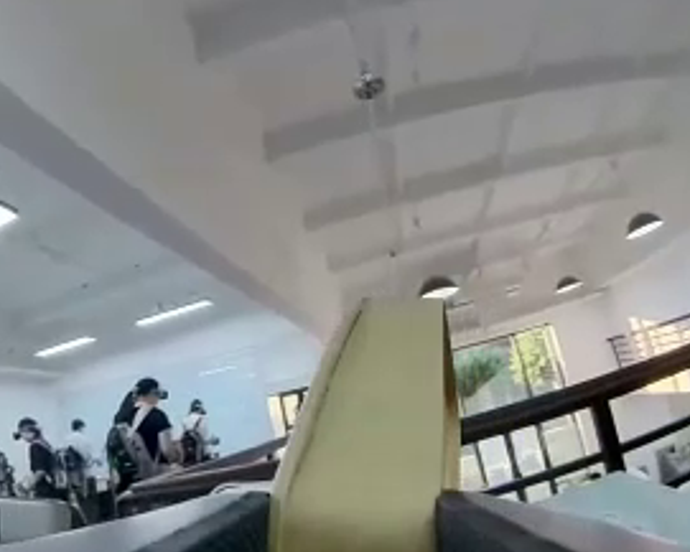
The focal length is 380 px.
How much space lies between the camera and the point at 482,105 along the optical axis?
3638 mm

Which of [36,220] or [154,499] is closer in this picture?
[154,499]

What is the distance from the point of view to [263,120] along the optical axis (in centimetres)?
346.8

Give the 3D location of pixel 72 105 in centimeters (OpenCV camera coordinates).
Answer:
(-99.4, -63.6, 119.4)

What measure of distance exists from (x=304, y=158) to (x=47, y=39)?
10.267 feet

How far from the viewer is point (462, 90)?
11.842ft

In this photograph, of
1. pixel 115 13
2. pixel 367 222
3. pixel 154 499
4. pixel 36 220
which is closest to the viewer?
pixel 154 499

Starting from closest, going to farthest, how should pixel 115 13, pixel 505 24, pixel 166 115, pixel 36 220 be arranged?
pixel 115 13, pixel 166 115, pixel 505 24, pixel 36 220

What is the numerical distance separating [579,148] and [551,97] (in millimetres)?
1368

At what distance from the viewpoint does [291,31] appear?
7.846 feet

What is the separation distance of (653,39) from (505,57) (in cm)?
178.9

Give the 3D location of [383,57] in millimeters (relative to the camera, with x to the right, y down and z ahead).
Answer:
(314, -1865, 3045)

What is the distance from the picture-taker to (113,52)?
4.998 ft

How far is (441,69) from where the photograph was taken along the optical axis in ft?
10.962

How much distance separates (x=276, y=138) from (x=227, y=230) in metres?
1.642

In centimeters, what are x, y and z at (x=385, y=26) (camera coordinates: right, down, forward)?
(30.7, -195.7, 273.7)

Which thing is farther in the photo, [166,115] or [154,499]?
[166,115]

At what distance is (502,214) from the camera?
596.3 cm

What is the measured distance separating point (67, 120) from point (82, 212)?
321.3 cm

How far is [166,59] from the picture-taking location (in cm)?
211.3

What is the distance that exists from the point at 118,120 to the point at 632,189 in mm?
7137

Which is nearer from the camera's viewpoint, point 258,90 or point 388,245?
point 258,90

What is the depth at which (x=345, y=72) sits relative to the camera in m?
3.144
